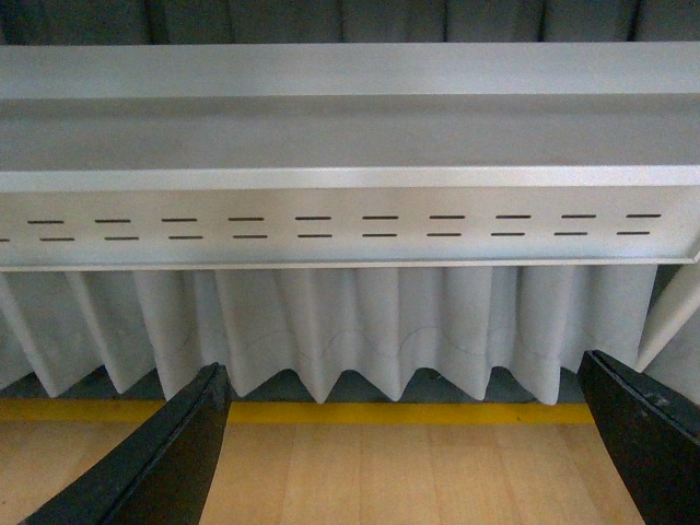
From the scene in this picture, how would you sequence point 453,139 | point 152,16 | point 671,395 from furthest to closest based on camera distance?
point 152,16 > point 453,139 > point 671,395

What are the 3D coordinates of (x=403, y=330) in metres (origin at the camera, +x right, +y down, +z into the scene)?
(0.094, 0.112, 0.778)

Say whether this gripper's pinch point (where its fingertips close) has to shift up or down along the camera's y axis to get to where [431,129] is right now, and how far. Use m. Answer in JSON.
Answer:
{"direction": "up", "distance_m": 0.174}

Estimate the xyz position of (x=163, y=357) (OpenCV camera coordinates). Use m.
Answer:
(-0.312, 0.149, 0.725)

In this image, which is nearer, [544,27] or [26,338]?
[544,27]

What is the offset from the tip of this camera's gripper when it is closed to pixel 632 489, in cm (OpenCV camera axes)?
(4.7, 2.1, -1.7)

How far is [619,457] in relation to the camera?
0.09 m

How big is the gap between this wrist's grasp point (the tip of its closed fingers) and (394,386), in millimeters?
630

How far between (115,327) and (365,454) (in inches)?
19.59

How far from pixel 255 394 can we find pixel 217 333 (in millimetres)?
148

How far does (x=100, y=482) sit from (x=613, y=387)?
0.09 m

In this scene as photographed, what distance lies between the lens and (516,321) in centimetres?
76.3

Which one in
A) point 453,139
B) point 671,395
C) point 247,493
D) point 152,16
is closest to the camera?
point 671,395

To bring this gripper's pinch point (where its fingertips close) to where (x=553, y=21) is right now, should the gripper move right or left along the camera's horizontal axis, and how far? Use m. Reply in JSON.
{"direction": "right", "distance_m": 0.245}

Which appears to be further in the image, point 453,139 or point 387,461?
point 387,461

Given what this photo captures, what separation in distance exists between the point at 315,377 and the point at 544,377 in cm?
37.5

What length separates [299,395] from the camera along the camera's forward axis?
82.1cm

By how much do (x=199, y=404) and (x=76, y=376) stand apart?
32.52 inches

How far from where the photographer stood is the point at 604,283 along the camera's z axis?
2.238 ft

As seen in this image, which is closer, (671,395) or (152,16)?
(671,395)

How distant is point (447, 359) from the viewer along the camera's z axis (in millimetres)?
751

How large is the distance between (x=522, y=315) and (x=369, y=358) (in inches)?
10.69

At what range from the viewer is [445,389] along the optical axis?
0.82 metres

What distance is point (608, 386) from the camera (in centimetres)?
8.8

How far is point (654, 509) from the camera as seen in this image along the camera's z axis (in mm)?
78

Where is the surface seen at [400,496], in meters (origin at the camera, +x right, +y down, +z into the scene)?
(0.078, 0.353, 0.670)

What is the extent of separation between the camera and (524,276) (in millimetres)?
718
